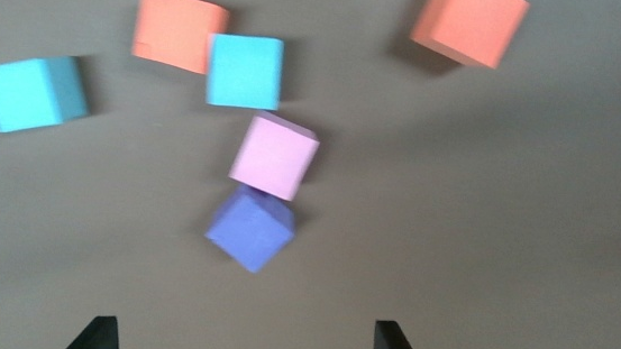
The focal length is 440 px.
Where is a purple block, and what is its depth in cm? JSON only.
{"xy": [252, 226], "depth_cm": 42.7}
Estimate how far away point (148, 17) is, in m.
0.372
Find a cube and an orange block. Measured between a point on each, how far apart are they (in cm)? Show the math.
Cube: pixel (32, 93), depth ~ 38.8 cm
Orange block: pixel (176, 26), depth ~ 37.4 cm
Gap in the image plane ~ 14.4 cm
Depth gap = 38.8 - 37.4 = 1.4 cm
Total distance = sqrt(gap in the image plane**2 + depth gap**2) = sqrt(14.4**2 + 1.4**2) = 14.5 cm
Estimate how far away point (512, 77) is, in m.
0.441
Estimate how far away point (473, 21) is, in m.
0.369
